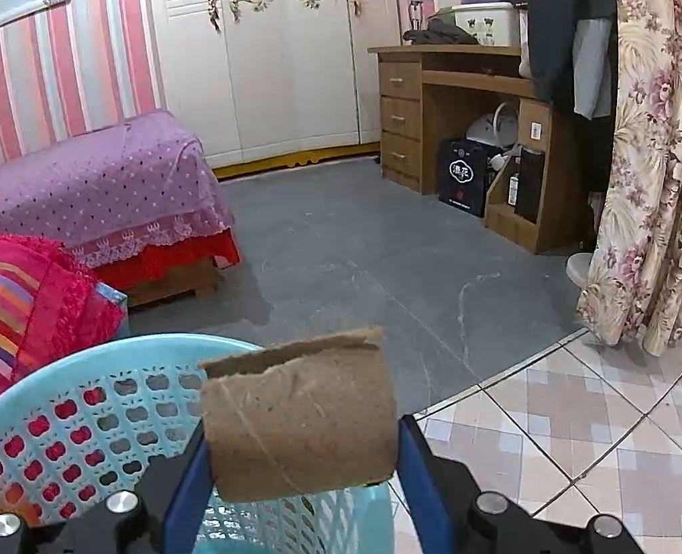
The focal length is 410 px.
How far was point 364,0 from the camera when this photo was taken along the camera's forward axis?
90.13 inches

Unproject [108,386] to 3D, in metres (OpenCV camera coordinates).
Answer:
(-0.153, 0.070, 0.234)

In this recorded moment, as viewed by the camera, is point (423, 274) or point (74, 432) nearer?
point (74, 432)

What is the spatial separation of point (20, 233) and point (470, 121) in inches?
75.26

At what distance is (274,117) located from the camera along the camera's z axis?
7.915 ft

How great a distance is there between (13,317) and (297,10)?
2.484 meters

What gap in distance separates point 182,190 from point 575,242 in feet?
4.673

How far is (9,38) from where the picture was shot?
1803mm

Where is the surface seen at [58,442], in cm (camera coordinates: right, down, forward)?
(-19.2, 11.0, 21.7)

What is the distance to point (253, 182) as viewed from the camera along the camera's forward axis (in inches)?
92.59

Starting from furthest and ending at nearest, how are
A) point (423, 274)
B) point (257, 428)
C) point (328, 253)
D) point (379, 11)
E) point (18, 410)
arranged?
point (379, 11) > point (328, 253) > point (423, 274) > point (18, 410) > point (257, 428)

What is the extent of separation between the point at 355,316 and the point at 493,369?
1.317 feet

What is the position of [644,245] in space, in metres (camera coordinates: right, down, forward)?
(0.679, -0.088, 0.738)

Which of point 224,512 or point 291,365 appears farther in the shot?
point 224,512

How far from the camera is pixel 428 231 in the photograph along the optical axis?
5.283 feet

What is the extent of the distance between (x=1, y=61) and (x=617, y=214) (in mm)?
3423

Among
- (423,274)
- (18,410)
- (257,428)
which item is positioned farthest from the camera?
(423,274)

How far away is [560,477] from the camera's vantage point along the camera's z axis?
25.23 inches

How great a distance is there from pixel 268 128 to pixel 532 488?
7.733ft

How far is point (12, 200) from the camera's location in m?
0.840

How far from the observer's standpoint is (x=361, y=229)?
165.0 cm

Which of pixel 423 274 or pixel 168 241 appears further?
pixel 423 274

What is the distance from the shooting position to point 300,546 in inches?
10.62
